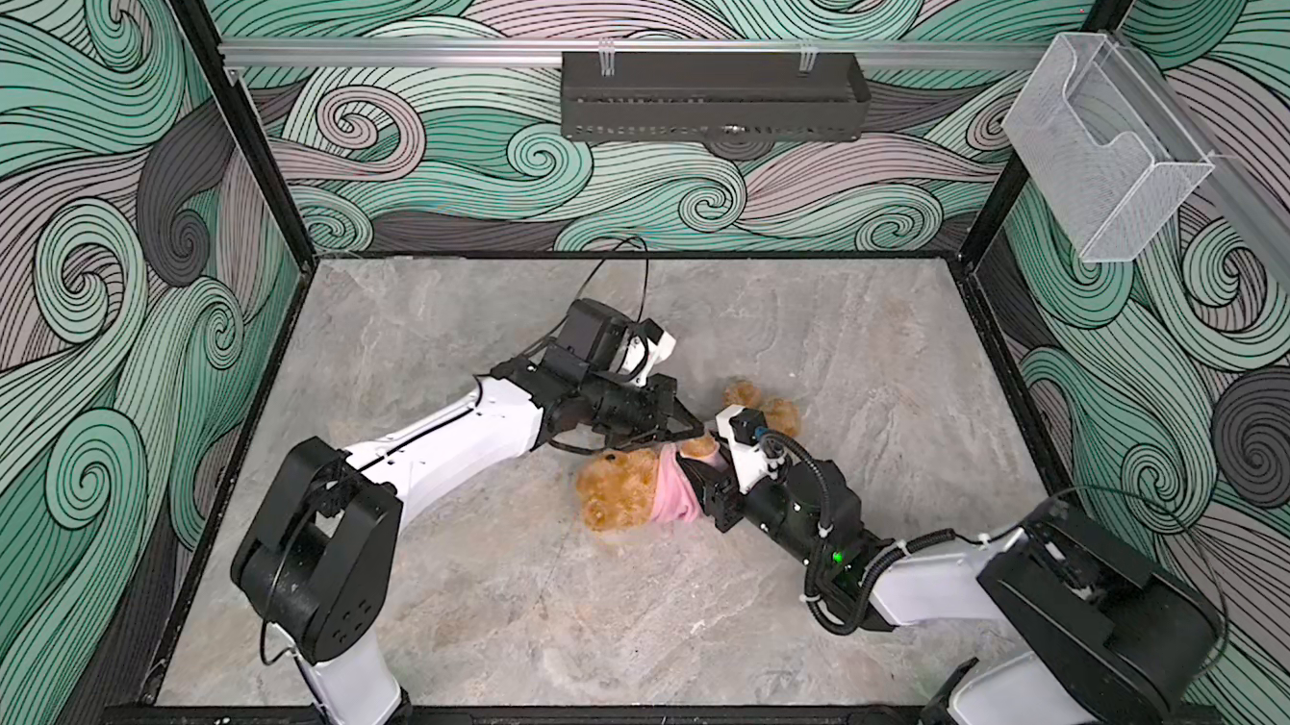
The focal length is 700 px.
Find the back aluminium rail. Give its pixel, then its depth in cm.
(235, 55), 96.3 cm
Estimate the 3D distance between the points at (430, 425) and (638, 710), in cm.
46.0
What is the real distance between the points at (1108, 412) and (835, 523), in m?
0.554
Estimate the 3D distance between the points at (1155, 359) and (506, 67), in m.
0.936
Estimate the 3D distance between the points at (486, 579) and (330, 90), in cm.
72.7
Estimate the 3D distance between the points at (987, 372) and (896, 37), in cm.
51.7
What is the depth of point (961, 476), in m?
0.965
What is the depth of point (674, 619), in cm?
84.2
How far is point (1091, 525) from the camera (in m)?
0.497
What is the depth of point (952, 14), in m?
0.945
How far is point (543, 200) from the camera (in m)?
1.174
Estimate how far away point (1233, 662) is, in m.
0.757
